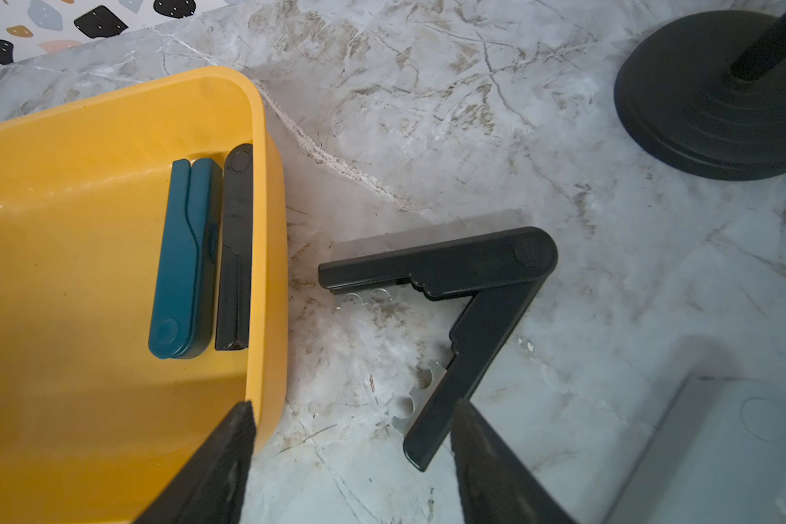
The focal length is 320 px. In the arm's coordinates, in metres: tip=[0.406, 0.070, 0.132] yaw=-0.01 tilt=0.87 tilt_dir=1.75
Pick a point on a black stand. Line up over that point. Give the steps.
Black stand: at (715, 82)
Where the gripper would land: (395, 397)
Offset right in the picture ≈ 0.208 m
Offset up in the picture ≈ 0.170 m
Picture right, in the arm's axes = (cos(yaw), sin(yaw)) = (cos(-0.01), sin(-0.01)) = (1.000, -0.010)
Picture up, in the arm's axes = (-sin(yaw), cos(yaw)) = (0.010, 1.000)
Move = offset right × picture right + offset up × picture up = 0.208 × (1.000, -0.010) + 0.170 × (0.010, 1.000) = (0.210, 0.168) m
Goal = tip + move = (0.406, 0.070) + (0.210, 0.168) = (0.616, 0.238) m
Length of the move = √(0.210² + 0.168²) = 0.269 m
Lined up before moving (within 0.02 m)? 0.269 ≥ 0.02, so no
